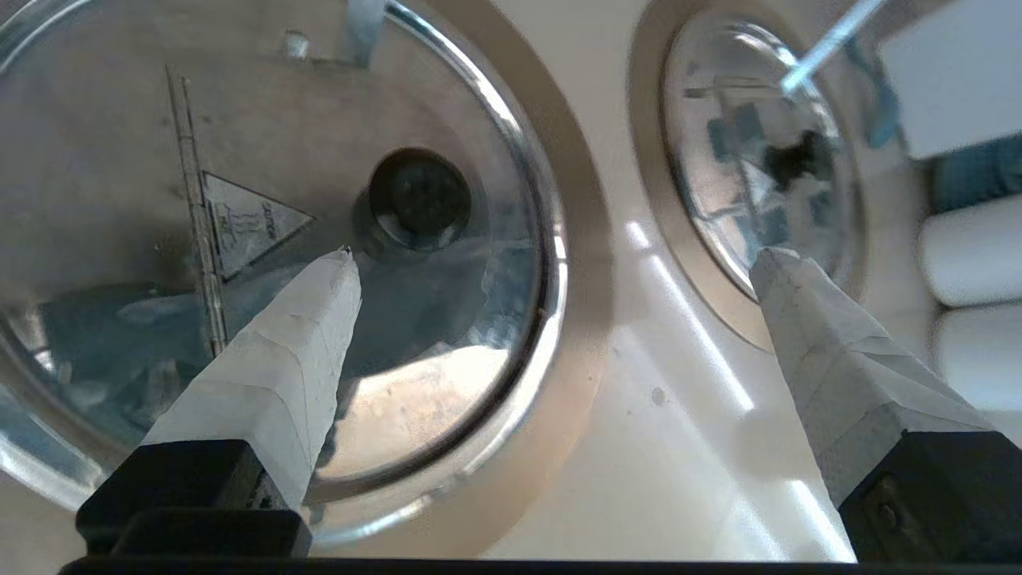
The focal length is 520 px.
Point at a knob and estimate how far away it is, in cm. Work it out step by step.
Position in the image: (419, 195)
Endpoints: (386, 155), (450, 241)
Span in the image = √((450 − 386)² + (241 − 155)²) = 107 px
True span ≈ 4.9 cm
Distance from the camera = focal length × true span / span in the image = 520 × 4.9 / 107 = 23.8 cm
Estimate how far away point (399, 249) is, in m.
0.234
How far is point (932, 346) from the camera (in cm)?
54.9
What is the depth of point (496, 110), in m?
0.269
